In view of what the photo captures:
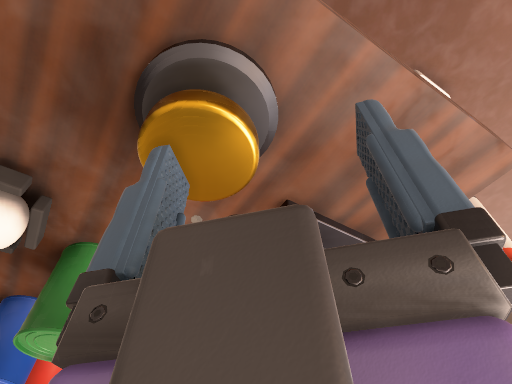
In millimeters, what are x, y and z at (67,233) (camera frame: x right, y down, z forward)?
(-194, 43, 320)

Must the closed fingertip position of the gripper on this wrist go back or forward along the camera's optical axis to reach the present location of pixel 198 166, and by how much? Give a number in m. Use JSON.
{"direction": "forward", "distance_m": 0.036}

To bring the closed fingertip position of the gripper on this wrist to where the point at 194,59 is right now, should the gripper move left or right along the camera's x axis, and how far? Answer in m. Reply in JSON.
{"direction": "left", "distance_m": 0.043}

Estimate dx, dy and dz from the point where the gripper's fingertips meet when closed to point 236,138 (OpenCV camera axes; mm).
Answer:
(-16, -9, 23)

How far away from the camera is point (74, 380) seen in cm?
6.4

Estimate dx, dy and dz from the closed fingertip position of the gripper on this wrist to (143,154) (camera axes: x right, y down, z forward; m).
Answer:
(-0.071, 0.000, 0.029)

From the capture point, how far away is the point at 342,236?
0.310 meters

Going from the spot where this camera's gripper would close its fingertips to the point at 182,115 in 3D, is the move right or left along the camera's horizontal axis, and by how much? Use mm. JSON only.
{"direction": "left", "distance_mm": 44}

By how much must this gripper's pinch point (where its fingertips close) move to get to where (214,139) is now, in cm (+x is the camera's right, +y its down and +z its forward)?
(-2.8, -0.8, 2.3)

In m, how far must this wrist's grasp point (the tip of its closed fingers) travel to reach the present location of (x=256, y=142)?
0.029

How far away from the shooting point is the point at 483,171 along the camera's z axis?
0.898 feet

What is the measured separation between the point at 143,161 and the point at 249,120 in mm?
69

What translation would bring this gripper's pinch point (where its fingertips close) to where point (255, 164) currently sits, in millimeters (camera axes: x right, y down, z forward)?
(-5, 5, 36)

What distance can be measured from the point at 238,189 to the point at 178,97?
0.068m

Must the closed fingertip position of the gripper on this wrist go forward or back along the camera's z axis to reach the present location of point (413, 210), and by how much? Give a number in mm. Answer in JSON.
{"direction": "back", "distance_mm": 67}

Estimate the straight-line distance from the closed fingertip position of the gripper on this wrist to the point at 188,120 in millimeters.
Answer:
47

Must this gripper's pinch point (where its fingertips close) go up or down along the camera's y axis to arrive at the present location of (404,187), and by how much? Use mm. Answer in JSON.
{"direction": "down", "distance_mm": 21}

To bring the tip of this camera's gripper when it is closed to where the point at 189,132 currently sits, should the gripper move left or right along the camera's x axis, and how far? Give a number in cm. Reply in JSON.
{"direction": "left", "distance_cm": 4.2}

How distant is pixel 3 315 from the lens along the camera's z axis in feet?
1.230

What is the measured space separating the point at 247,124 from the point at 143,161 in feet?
0.222
